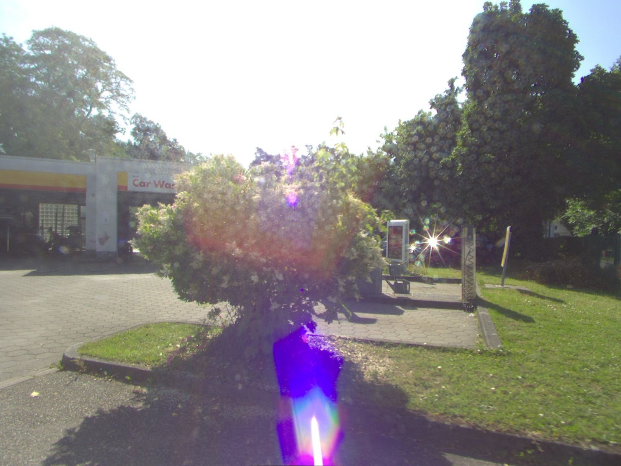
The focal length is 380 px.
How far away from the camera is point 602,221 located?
116 ft

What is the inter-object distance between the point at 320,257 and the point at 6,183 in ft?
63.5

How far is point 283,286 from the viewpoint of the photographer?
3.76 metres

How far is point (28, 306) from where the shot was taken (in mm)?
7346

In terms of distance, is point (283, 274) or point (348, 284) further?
point (348, 284)

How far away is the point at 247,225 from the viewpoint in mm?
3720

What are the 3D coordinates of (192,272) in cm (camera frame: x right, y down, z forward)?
(-117, 37, 371)

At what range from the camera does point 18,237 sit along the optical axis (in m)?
24.1

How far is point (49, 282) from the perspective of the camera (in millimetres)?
10167

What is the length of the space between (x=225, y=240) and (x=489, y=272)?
12.2m

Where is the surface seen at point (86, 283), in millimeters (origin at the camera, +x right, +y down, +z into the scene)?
(-6184, 1339, 10247)

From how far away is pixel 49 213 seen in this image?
986 inches

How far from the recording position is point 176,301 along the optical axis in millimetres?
8033

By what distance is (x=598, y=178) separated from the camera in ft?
43.9

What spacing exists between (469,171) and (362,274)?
42.6 feet

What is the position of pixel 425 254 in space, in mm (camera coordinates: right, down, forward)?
(4714, 857, 15884)

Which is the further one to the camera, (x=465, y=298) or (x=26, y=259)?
(x=26, y=259)

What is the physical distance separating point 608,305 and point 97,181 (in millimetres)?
19977

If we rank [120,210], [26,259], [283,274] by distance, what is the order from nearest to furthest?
[283,274] < [26,259] < [120,210]

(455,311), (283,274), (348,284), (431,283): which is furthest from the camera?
(431,283)

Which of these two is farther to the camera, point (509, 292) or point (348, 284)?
point (509, 292)

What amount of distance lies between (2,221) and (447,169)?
22.3 m

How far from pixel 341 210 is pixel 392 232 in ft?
1.74
